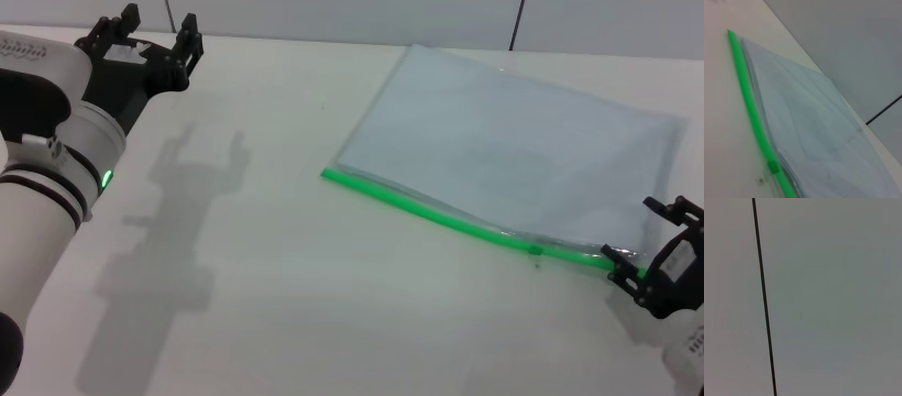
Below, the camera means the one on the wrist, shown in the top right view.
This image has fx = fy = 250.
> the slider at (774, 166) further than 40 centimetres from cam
no
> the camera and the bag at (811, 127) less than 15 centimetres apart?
no
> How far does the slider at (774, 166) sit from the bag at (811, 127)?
10.1 centimetres
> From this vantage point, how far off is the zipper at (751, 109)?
25.4 centimetres
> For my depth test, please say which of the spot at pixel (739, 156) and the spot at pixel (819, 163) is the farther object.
the spot at pixel (819, 163)
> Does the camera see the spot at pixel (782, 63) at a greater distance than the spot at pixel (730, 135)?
yes
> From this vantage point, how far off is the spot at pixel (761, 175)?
20.5 centimetres
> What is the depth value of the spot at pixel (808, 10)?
52.2 centimetres
